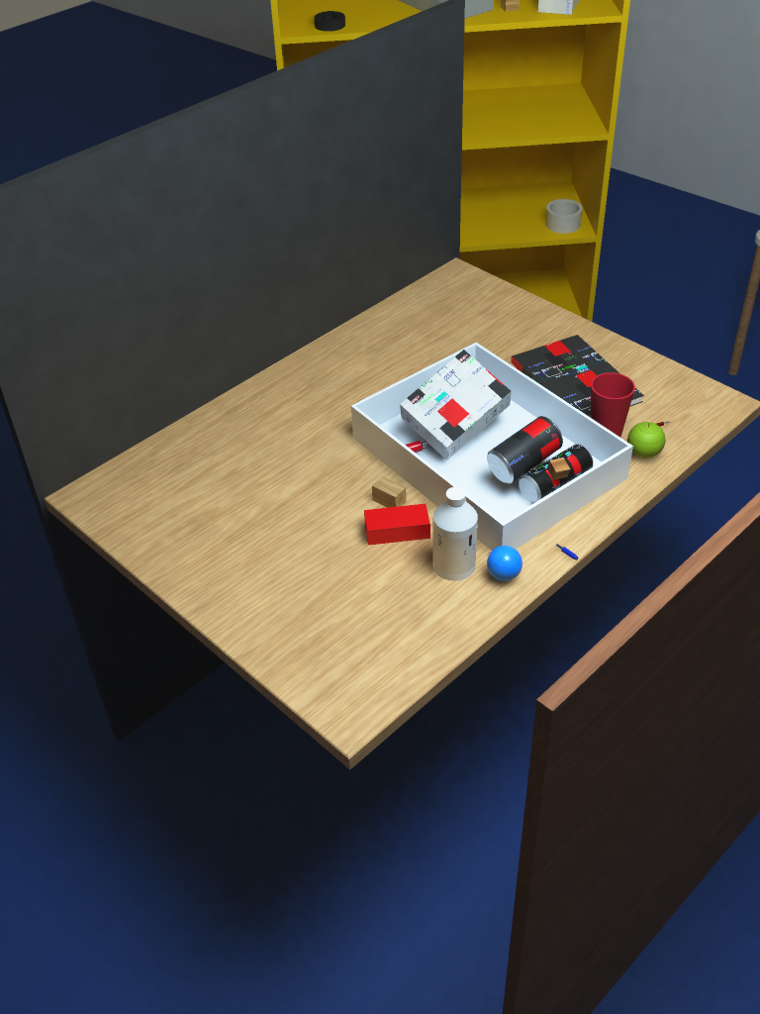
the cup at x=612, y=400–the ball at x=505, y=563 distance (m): 0.4
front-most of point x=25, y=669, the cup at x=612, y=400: cup at x=612, y=400
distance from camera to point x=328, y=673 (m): 1.6
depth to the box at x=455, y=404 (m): 2.0
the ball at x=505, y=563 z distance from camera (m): 1.7
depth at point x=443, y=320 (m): 2.3
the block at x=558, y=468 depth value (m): 1.9
